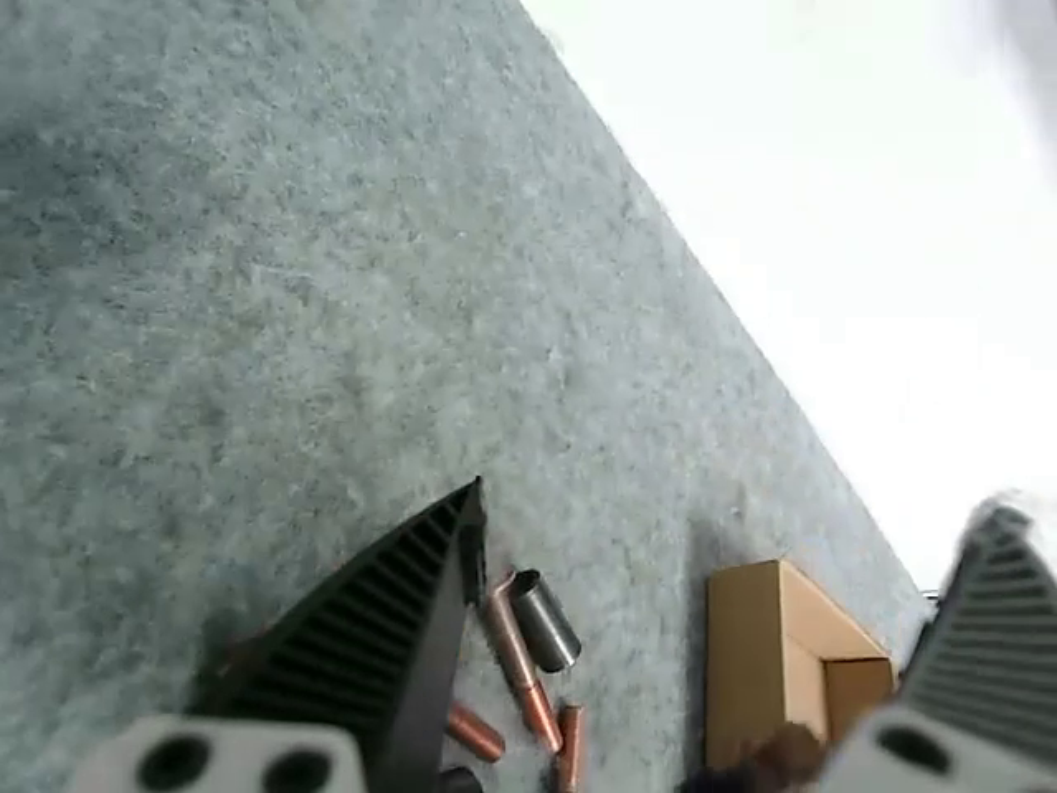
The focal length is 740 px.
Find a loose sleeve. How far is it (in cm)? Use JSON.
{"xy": [544, 620], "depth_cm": 25.9}
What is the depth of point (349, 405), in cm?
23.7
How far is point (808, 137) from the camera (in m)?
0.425
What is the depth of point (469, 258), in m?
0.308
